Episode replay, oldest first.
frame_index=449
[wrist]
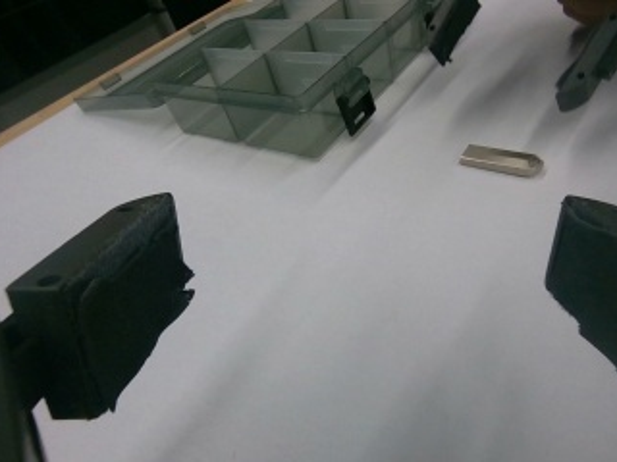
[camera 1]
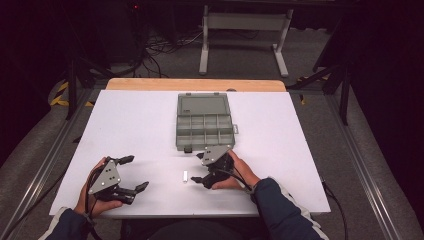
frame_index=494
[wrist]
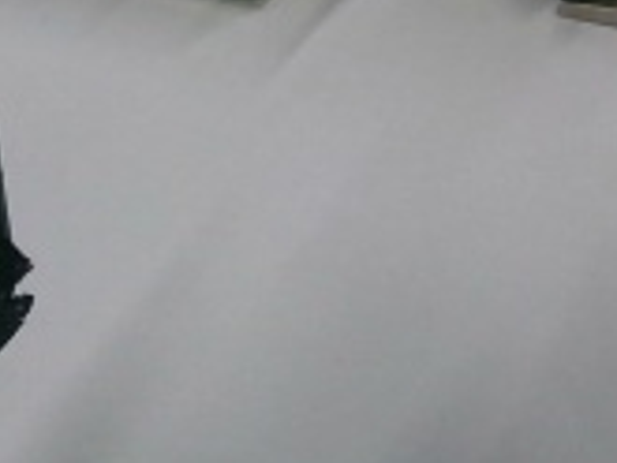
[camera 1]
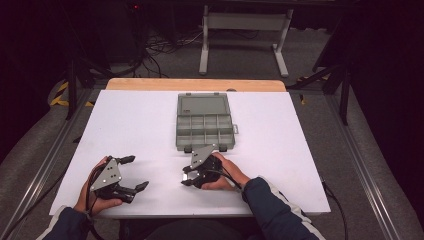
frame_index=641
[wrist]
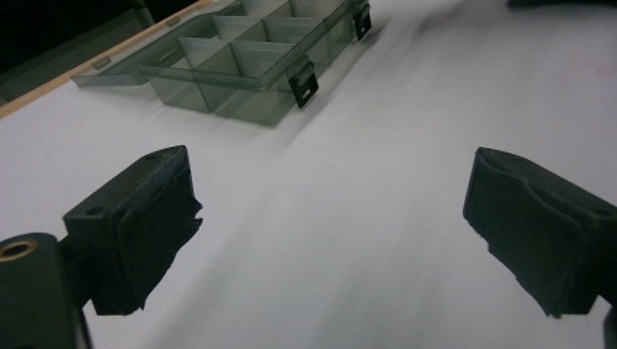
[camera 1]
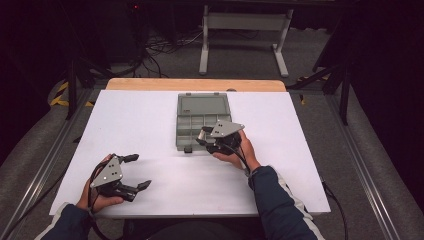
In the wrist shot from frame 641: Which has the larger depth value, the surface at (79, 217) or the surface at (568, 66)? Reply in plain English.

The more distant is the surface at (568, 66).

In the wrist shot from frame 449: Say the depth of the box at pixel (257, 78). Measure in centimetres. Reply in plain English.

I'd estimate 27.1 cm.

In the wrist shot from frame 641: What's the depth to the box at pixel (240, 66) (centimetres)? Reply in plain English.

I'd estimate 26.6 cm.

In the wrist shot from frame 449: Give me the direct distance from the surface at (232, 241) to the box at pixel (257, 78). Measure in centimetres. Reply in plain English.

Roughly 11.8 cm in a straight line.

